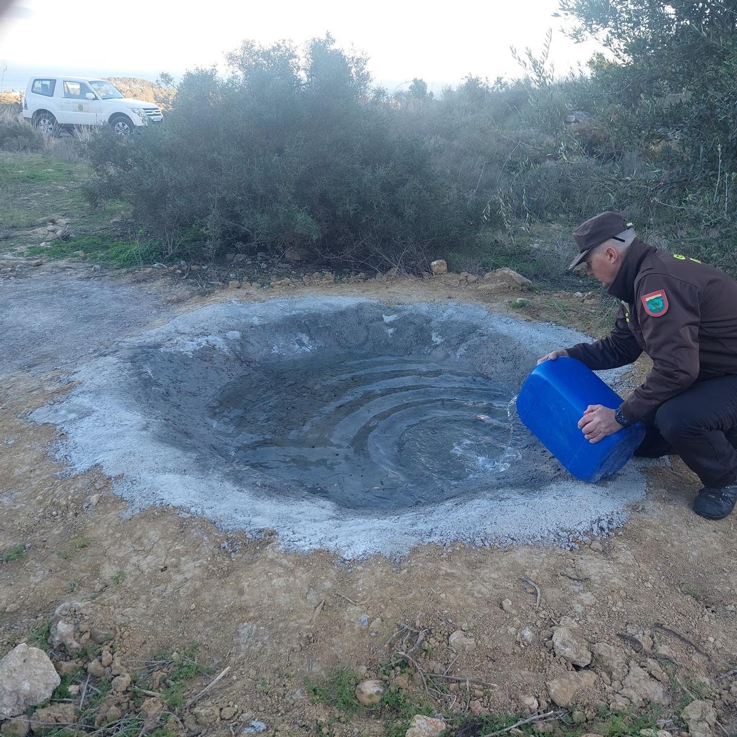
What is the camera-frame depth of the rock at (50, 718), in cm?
218.9
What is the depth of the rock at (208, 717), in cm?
223.8
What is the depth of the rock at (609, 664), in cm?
250.0
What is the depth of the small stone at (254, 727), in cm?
220.5
